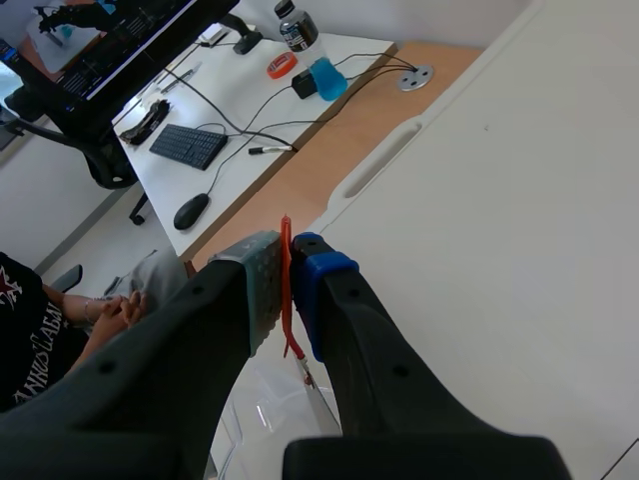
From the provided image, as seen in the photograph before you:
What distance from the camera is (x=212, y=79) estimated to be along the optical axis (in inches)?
54.19

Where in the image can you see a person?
(45,320)

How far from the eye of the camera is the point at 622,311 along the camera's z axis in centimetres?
21.5

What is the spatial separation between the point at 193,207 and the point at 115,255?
201.1 centimetres

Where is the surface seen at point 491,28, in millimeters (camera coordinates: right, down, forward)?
(294, -370, 684)

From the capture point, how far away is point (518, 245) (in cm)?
26.4

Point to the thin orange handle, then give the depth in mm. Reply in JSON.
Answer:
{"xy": [287, 290], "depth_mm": 124}

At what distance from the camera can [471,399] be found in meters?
0.229

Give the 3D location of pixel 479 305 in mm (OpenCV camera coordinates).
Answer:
(101, 45, 256)

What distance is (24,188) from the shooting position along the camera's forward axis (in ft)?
8.705

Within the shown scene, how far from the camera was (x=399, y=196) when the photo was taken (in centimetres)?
33.8

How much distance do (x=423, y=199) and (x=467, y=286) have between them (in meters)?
0.088

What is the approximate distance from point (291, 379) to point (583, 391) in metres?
0.189

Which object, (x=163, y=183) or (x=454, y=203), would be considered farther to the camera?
(x=163, y=183)

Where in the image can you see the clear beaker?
(262, 412)

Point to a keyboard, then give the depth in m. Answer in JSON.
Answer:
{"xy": [188, 147], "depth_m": 1.118}

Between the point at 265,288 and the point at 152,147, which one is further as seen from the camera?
the point at 152,147

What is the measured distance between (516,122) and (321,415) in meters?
0.274

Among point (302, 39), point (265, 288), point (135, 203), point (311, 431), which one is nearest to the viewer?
point (265, 288)

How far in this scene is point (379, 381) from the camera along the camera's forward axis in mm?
63

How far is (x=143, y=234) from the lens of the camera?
99.92 inches
